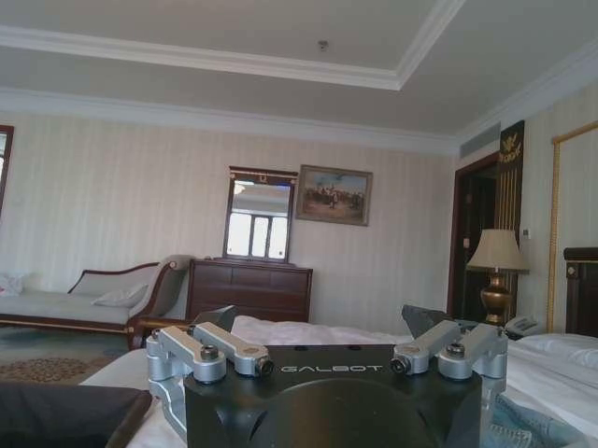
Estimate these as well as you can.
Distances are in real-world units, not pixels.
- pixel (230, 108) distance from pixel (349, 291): 7.7 feet
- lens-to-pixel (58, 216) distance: 12.7 feet
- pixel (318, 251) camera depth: 13.3 feet
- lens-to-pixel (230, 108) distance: 12.9 feet
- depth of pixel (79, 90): 12.2 feet
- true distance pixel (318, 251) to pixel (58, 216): 9.2 feet
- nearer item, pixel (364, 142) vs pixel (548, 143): pixel (548, 143)
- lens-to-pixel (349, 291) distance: 13.2 feet
